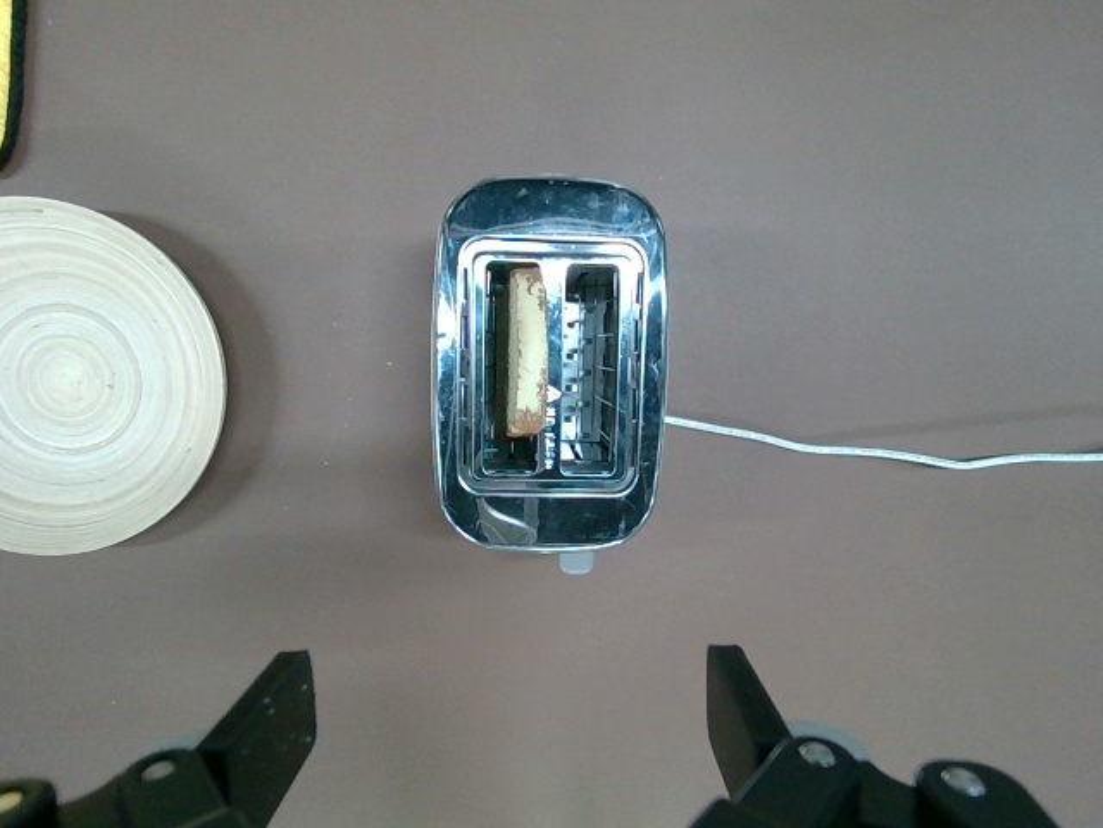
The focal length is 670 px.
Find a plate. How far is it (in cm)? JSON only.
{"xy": [112, 370], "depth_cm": 59.0}
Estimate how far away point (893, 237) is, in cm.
61.6
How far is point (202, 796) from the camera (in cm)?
9.7
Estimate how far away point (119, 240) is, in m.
0.555
